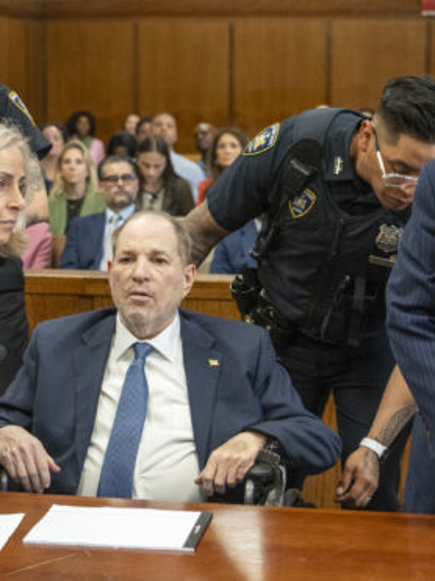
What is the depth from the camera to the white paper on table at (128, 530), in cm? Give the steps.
Opposite edges: (35, 524), (205, 531)
True span parallel to the image plane ≈ 28.3 cm
Span in pixels = √((205 - 35)² + (531 - 524)²) = 170 px
Focal length ≈ 1100 px
Distance = focal length · true span / span in pixels = 1100 · 28.3 / 170 = 183.1 cm
